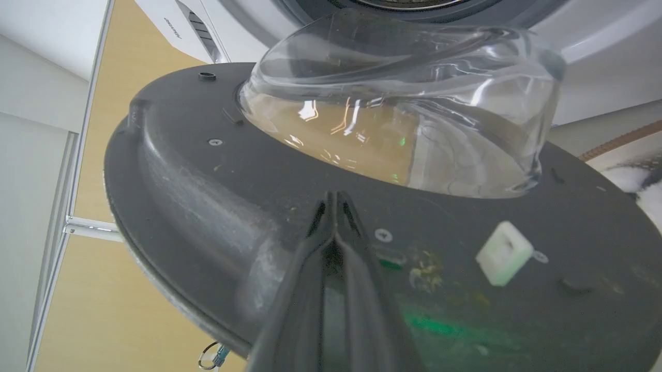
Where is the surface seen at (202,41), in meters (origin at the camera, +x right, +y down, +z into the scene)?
(-0.226, -0.254, 0.444)

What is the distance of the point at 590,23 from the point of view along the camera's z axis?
0.274m

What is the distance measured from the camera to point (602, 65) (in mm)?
321

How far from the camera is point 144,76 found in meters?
0.883

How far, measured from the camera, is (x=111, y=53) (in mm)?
861

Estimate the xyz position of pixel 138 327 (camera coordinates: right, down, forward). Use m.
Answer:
(-0.677, 0.507, 0.864)

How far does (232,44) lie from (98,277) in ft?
3.151

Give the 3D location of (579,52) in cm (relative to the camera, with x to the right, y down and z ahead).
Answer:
(32.4, -17.1, 31.5)

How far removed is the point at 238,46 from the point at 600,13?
1.591ft

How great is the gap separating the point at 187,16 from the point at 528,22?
18.62 inches

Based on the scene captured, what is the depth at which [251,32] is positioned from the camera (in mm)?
388

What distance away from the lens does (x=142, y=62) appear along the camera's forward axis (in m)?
0.885

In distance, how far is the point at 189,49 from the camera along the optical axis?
1.579 feet

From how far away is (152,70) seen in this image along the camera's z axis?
89.5 centimetres

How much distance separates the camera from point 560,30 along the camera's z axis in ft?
0.974
